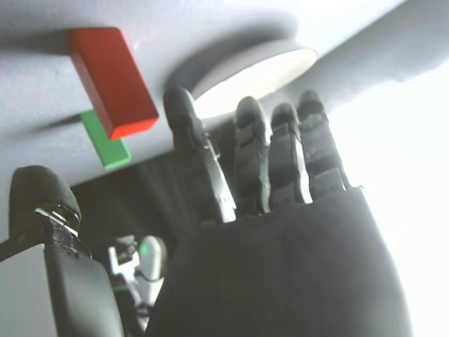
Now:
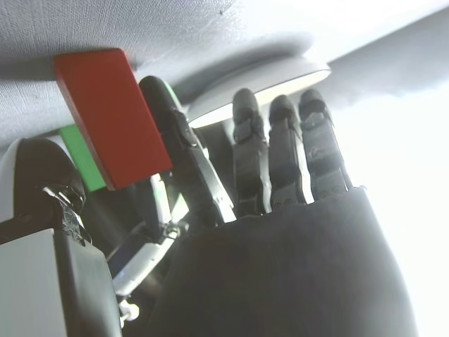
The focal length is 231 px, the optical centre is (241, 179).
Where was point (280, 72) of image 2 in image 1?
[269, 52]
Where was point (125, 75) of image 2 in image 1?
[122, 46]
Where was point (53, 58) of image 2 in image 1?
[66, 32]
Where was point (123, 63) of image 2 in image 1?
[120, 36]
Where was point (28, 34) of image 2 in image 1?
[46, 7]
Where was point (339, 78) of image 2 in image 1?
[344, 70]
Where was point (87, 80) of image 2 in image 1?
[92, 48]
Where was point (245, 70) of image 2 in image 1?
[239, 55]
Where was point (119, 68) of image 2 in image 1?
[117, 40]
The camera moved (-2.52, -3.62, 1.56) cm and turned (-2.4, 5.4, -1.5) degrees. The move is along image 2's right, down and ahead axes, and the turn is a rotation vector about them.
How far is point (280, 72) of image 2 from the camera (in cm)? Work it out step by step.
Match in image 1: (269, 52)
Lens distortion: small
Without the rotation = (269, 52) rotated by (2.4, -5.4, 1.5) degrees = (251, 41)
Disparity in y = 41 - 72 = -31 px
Pixels from centre = 41 - 179 = -138 px
Depth = (focal length * move down - pixels from centre * move ahead) / disparity = (231 * (-3.62) - (-138) * 1.56) / (-31) = (-836.22 - (-215.28)) / (-31) = -620.94 / (-31) = 20.0 cm
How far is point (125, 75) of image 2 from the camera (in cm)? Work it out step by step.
Match in image 1: (122, 46)
Lens distortion: small
Without the rotation = (122, 46) rotated by (2.4, -5.4, 1.5) degrees = (93, 21)
Disparity in y = 21 - 75 = -54 px
Pixels from centre = 21 - 179 = -158 px
Depth = (focal length * move down - pixels from centre * move ahead) / disparity = (231 * (-3.62) - (-158) * 1.56) / (-54) = (-836.22 - (-246.48)) / (-54) = -589.74 / (-54) = 10.9 cm
